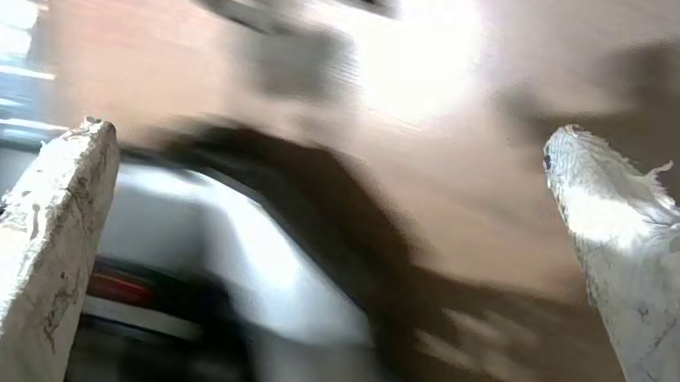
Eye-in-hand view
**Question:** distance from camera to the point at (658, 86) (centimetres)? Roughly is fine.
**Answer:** That's 61 cm.

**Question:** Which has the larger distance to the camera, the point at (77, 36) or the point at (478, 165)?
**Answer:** The point at (77, 36) is more distant.

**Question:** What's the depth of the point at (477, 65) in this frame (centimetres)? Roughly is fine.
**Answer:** 65 cm.

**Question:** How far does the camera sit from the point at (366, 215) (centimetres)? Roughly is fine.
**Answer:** It's 73 cm away.

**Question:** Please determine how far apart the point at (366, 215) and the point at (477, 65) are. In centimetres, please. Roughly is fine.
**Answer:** ~23 cm

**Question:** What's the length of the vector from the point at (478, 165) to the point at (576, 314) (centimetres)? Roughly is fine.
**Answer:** Just about 21 cm.

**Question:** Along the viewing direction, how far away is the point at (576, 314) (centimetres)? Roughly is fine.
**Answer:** 69 cm from the camera.

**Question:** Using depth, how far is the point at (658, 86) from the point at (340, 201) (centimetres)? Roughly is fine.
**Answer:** Best guess: 37 cm.

